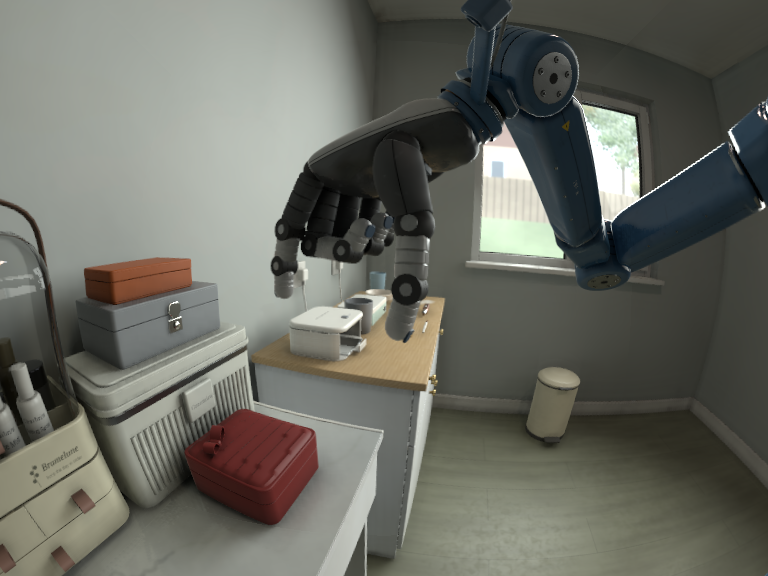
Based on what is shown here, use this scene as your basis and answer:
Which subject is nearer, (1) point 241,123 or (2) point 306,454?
(2) point 306,454

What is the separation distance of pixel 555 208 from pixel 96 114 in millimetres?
686

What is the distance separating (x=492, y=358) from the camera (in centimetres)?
176.6

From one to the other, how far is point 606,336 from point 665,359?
574 mm

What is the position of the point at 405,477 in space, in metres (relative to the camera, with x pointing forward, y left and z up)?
(0.733, -0.057, -0.504)

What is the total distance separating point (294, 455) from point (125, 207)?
0.463 m

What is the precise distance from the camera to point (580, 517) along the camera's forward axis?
2.911ft

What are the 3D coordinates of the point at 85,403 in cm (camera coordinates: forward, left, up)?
(21.3, 32.0, -12.4)

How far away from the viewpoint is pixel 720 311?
1282 millimetres

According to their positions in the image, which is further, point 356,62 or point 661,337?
point 661,337

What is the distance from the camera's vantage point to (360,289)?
1.765m

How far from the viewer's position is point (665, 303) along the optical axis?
4.727 ft

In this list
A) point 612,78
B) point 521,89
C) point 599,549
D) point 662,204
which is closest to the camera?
point 521,89

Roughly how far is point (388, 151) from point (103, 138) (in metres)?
0.465

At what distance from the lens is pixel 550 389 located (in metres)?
1.428

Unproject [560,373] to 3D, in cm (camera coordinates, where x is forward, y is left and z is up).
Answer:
(147.6, -95.3, -46.2)

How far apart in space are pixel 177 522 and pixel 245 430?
15.7 cm

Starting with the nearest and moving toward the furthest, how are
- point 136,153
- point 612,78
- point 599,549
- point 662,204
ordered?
point 662,204, point 136,153, point 599,549, point 612,78

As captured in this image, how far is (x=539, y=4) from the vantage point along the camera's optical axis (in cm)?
112.2

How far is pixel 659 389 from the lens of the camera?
4.978ft

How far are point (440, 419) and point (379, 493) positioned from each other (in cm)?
106.8

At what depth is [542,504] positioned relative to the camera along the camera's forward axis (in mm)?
1012
